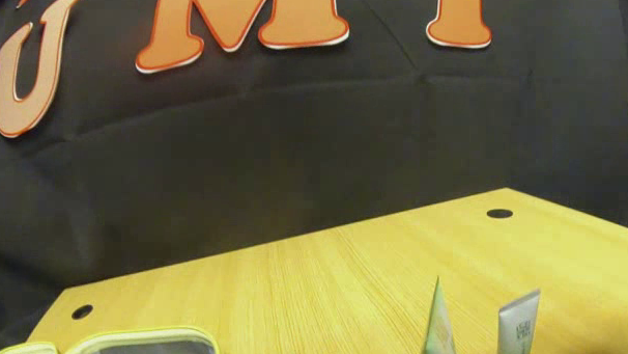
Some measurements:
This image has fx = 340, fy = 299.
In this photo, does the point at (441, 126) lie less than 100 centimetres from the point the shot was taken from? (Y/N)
Y.

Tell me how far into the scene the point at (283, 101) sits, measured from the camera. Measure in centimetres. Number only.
58.4

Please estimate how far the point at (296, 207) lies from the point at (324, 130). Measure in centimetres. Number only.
17.4

